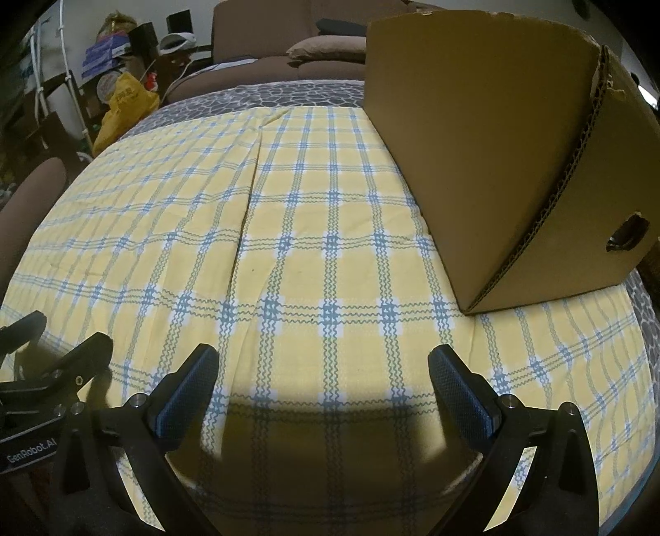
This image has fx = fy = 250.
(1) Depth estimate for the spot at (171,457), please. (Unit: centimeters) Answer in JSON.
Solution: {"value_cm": 7.3}
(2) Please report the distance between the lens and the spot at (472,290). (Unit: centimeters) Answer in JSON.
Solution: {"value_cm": 11.0}
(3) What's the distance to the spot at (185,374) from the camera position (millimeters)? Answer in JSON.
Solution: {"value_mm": 79}
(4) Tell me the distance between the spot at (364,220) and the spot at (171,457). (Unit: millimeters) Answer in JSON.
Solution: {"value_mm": 172}
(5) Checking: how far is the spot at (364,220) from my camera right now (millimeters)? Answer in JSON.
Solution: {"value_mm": 162}
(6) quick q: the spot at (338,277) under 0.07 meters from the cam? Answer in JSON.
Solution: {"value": false}
